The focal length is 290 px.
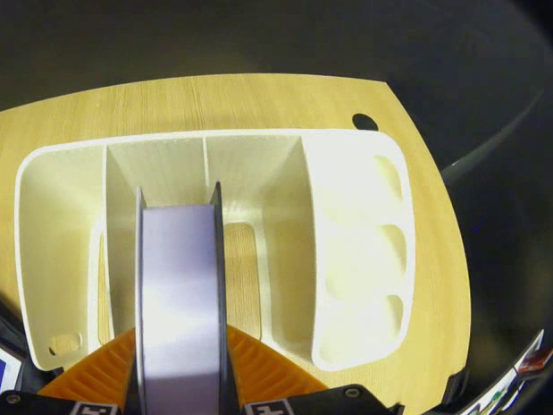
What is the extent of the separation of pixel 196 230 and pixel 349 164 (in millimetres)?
161

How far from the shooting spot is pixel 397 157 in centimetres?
24.4

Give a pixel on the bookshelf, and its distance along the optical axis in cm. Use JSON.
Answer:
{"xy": [342, 243], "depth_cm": 23.3}

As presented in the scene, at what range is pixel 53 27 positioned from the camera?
8.47 inches

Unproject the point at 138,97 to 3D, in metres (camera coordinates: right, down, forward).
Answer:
(-0.219, -0.218, 0.412)

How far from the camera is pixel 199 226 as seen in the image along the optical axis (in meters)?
0.14

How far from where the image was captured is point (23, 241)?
17.0 centimetres

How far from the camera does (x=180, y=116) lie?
1.366 feet

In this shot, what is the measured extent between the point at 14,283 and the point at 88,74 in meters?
0.40

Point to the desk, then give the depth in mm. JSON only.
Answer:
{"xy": [172, 105], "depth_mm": 422}

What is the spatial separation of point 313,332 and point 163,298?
138 mm

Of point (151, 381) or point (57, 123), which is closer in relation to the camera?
point (151, 381)

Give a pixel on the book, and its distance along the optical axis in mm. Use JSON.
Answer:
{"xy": [180, 333], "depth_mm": 107}

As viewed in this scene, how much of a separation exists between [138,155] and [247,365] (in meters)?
0.20

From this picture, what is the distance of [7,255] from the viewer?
269mm

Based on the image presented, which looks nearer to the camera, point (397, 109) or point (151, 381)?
point (151, 381)

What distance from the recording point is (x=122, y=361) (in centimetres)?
9.2

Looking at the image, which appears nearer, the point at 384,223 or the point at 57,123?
the point at 384,223

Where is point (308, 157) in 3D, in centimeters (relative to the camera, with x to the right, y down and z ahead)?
(2.8, -4.5, 23.2)

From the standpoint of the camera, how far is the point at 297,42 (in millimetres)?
377
